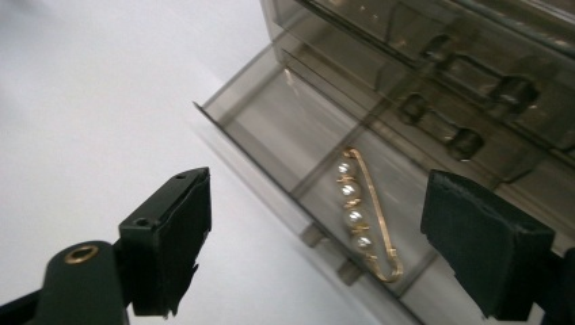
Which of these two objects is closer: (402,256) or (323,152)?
(402,256)

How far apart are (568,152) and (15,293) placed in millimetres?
286

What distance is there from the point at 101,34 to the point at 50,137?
0.100 metres

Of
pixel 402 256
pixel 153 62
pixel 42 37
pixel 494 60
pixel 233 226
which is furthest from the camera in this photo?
pixel 42 37

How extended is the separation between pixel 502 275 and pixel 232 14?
24.2cm

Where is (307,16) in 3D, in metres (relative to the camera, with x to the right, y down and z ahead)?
(0.010, -0.073, 0.146)

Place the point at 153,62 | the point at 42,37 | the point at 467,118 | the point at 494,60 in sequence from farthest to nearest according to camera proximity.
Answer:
the point at 42,37
the point at 153,62
the point at 467,118
the point at 494,60

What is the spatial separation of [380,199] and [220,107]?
0.402 feet

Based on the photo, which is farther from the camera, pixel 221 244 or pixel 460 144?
pixel 221 244

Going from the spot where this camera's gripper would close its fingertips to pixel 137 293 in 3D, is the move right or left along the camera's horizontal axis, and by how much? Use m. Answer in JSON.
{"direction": "left", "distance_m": 0.043}

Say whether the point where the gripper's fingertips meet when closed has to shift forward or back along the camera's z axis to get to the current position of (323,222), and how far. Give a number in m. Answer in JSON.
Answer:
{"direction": "forward", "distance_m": 0.055}

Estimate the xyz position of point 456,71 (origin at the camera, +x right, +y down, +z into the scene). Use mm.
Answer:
(54, -29, 93)

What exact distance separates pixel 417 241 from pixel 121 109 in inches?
8.69

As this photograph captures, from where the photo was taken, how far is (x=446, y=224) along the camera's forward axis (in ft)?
0.279

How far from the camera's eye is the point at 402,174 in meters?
0.169

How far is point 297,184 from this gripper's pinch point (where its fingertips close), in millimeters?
66

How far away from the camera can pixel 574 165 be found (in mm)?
95

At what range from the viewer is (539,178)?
0.357ft

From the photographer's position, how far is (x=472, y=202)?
7.4 cm

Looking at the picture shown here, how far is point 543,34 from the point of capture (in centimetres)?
7.5

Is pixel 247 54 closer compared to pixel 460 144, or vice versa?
pixel 460 144

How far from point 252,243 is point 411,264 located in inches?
3.40

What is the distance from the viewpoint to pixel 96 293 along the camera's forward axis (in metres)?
0.052

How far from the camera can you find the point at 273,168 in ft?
0.603

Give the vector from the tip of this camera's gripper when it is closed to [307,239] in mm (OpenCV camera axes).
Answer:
(1, 32, 36)

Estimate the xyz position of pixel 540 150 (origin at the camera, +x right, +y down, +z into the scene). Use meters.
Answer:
(0.087, -0.004, 0.100)

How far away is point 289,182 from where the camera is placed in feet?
0.587
